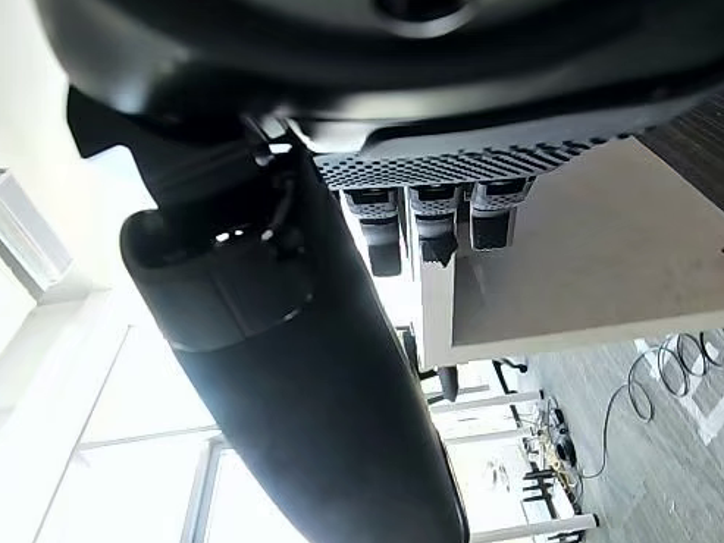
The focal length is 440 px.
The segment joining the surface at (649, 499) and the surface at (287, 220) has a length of 179.9 cm.
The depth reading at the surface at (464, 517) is 9.6 cm.
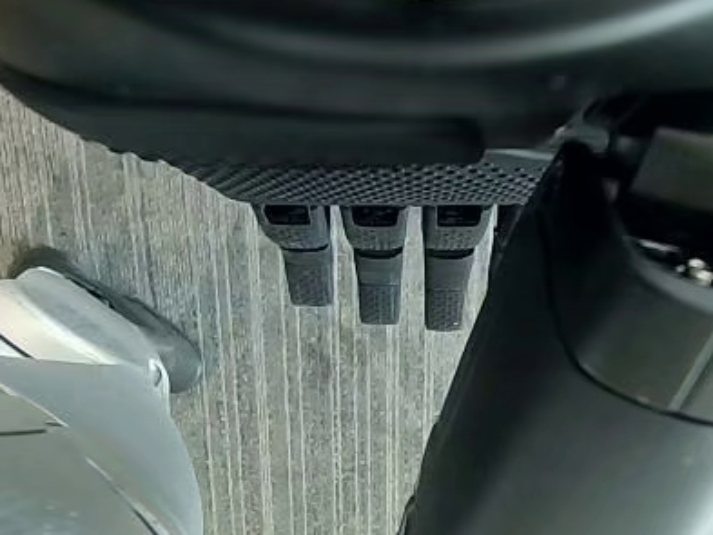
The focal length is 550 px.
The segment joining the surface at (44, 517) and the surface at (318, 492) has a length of 48.7 cm.
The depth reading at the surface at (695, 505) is 5.8 cm.
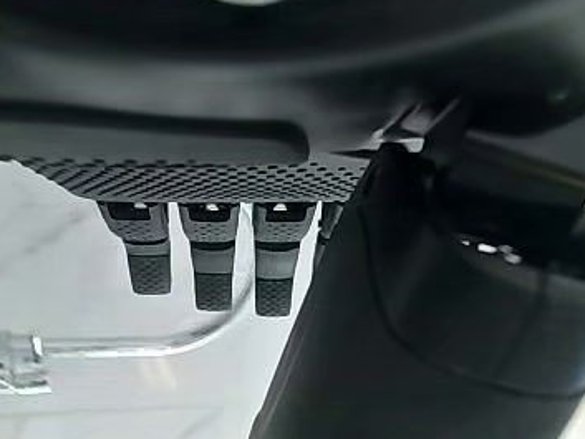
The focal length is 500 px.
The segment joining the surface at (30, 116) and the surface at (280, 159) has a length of 3.1 cm.
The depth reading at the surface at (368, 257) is 5.9 cm.
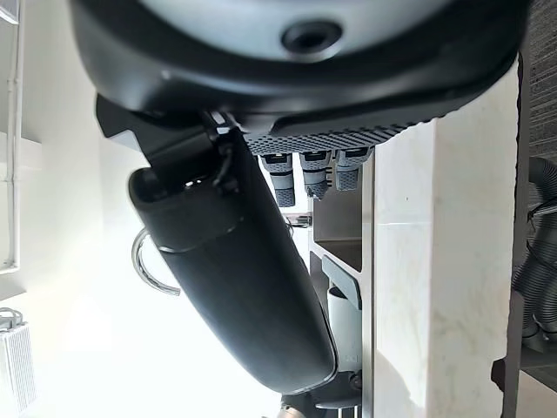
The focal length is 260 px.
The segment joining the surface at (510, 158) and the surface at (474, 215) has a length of 4.8 cm.
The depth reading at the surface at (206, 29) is 4.0 cm.
